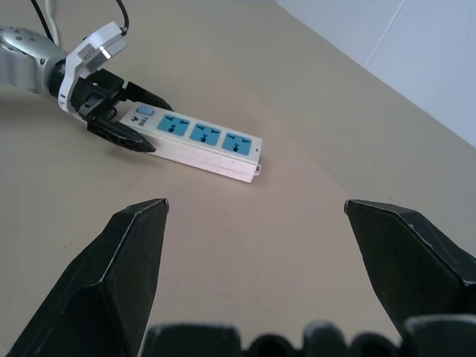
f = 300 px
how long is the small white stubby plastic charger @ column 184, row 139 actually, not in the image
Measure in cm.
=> Roughly 17 cm
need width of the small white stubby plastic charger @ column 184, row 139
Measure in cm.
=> Roughly 6 cm
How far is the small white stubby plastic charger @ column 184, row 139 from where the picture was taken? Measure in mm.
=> Roughly 355 mm
